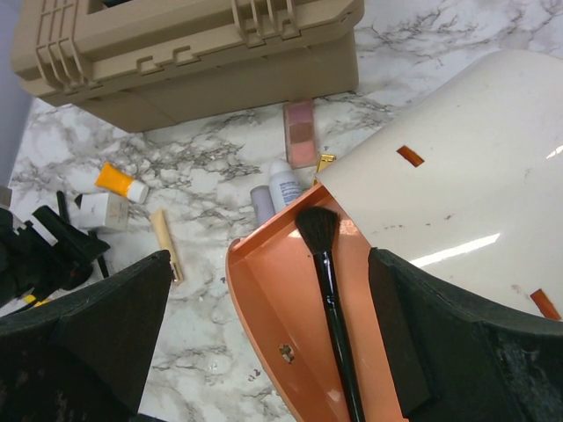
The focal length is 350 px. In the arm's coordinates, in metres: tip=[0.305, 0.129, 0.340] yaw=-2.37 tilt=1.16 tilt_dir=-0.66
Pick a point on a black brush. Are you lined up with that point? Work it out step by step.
Black brush: pixel (331, 280)
Going straight down, the gripper lands at: (329, 281)
Offset right in the image ≈ 0.001 m
Offset up in the image ≈ 0.000 m
Image right, in the arm's axes = (cos(yaw), sin(yaw)) = (cos(-2.37), sin(-2.37)) = (-0.717, -0.697)
Image up, in the arm's axes = (-sin(yaw), cos(yaw)) = (0.697, -0.717)
Move = offset right × image right + offset up × image up = 0.001 × (-0.717, -0.697) + 0.000 × (0.697, -0.717) = (-0.001, -0.001) m
Goal = tip + move = (0.305, 0.129) + (-0.001, -0.001) = (0.304, 0.128) m
Distance to move = √((-0.001)² + (-0.001)²) = 0.001 m
Lined up (within 0.02 m)? 0.001 < 0.02, so yes
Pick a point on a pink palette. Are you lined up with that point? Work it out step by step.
Pink palette: pixel (302, 132)
Going straight down, the gripper lands at: (329, 281)
Offset right in the image ≈ -0.062 m
Offset up in the image ≈ 0.232 m
Image right, in the arm's axes = (cos(yaw), sin(yaw)) = (cos(-2.37), sin(-2.37)) = (-0.717, -0.697)
Image up, in the arm's axes = (-sin(yaw), cos(yaw)) = (0.697, -0.717)
Move = offset right × image right + offset up × image up = -0.062 × (-0.717, -0.697) + 0.232 × (0.697, -0.717) = (0.206, -0.123) m
Goal = tip + move = (0.305, 0.129) + (0.206, -0.123) = (0.511, 0.006) m
Distance to move = √(0.206² + (-0.123)²) = 0.240 m
Lined up (within 0.02 m)? 0.240 ≥ 0.02, so no
